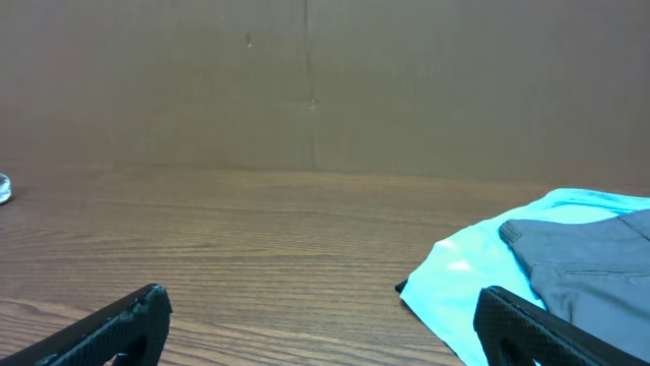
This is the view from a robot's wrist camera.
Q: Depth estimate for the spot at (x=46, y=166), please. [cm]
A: 70
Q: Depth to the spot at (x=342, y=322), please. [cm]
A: 32
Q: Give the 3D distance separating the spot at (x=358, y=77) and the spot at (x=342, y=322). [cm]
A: 39
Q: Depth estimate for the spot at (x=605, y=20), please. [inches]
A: 18
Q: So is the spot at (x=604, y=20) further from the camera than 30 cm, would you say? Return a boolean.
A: True
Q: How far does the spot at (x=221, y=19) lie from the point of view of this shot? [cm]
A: 54
